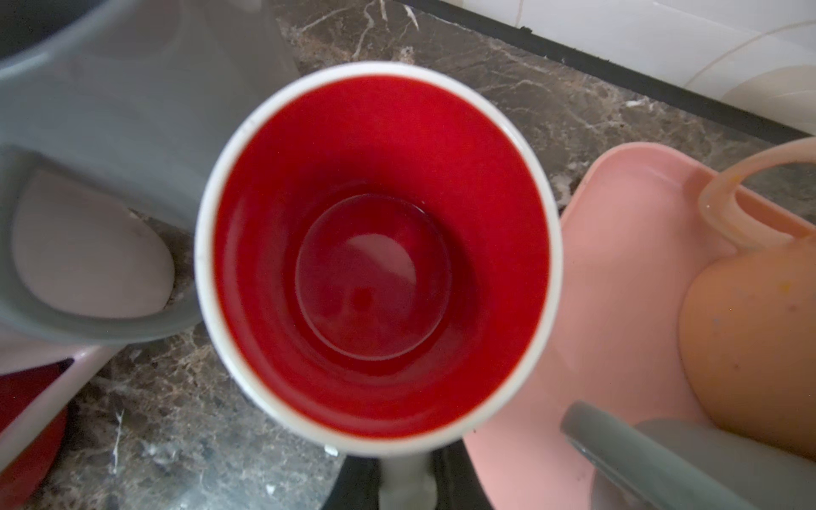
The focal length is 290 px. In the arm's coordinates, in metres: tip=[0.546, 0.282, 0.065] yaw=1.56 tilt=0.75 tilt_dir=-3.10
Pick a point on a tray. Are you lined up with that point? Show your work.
Tray: at (638, 239)
Spot straight below the gripper: (409, 393)
Offset right in the image ≈ 0.120 m
Offset up in the image ≈ 0.068 m
Image right, in the arm's axes = (cos(yaw), sin(yaw)) = (cos(1.56), sin(1.56)) = (0.011, 1.000)
Image up, in the arm's axes = (-sin(yaw), cos(yaw)) = (-1.000, 0.011)
Move = offset right · image right + offset up · image up = 0.120 · (0.011, 1.000) + 0.068 · (-1.000, 0.011) = (-0.067, 0.121) m
Goal = tip + move = (0.546, 0.282) + (-0.067, 0.121) = (0.479, 0.403) m
Length of the move = √((-0.067)² + 0.121²) = 0.138 m
Lined up (within 0.02 m)? 0.138 ≥ 0.02, so no
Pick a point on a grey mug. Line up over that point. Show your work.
Grey mug: at (134, 82)
Spot straight below the gripper: (409, 393)
Offset right in the image ≈ -0.054 m
Offset up in the image ≈ 0.071 m
Image right, in the arm's axes = (cos(yaw), sin(yaw)) = (cos(1.56), sin(1.56)) = (0.011, 1.000)
Image up, in the arm's axes = (-sin(yaw), cos(yaw)) = (-1.000, 0.011)
Move = offset right · image right + offset up · image up = -0.054 · (0.011, 1.000) + 0.071 · (-1.000, 0.011) = (-0.072, -0.053) m
Goal = tip + move = (0.546, 0.282) + (-0.072, -0.053) = (0.474, 0.229) m
Length of the move = √((-0.072)² + (-0.053)²) = 0.089 m
Lined up already (within 0.02 m)? 0.089 ≥ 0.02, so no
